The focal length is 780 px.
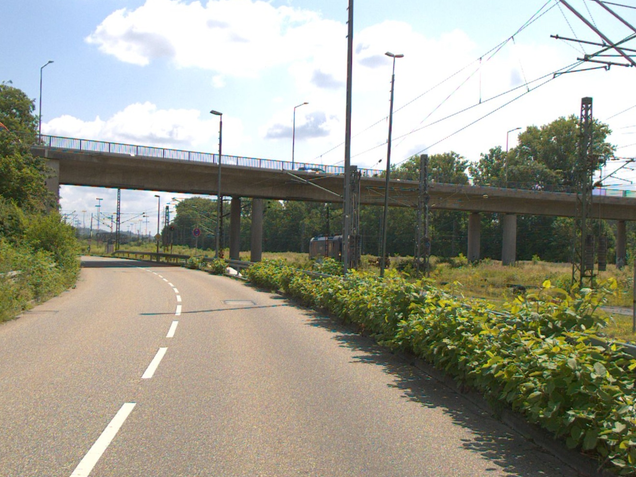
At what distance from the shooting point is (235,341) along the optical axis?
1284cm

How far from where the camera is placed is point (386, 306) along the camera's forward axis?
39.0 ft

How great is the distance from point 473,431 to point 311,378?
118 inches

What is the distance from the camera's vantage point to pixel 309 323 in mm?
16325

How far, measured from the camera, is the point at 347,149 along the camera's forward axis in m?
23.9

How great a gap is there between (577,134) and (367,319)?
1142 inches

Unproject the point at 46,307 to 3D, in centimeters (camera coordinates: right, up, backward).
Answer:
(-708, -170, -2003)

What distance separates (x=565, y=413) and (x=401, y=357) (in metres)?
5.49

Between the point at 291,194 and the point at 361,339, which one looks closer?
the point at 361,339

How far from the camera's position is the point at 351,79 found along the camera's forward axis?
23.7m

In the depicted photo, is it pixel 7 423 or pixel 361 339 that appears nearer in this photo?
pixel 7 423

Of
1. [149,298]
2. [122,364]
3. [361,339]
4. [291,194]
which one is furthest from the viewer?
[291,194]

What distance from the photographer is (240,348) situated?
39.4ft

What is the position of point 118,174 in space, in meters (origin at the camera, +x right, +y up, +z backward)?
(-15.97, 4.87, -61.92)

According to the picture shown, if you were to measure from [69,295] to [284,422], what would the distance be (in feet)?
64.9

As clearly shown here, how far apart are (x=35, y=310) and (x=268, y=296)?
8197 millimetres

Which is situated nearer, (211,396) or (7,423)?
(7,423)

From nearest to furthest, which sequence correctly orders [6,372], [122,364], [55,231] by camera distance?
1. [6,372]
2. [122,364]
3. [55,231]

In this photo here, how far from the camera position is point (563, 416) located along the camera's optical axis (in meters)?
5.69

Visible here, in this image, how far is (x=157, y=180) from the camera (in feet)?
211

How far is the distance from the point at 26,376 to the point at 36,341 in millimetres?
3806

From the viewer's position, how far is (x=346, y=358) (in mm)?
11020

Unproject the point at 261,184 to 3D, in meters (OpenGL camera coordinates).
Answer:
(-5.16, 4.65, -70.97)
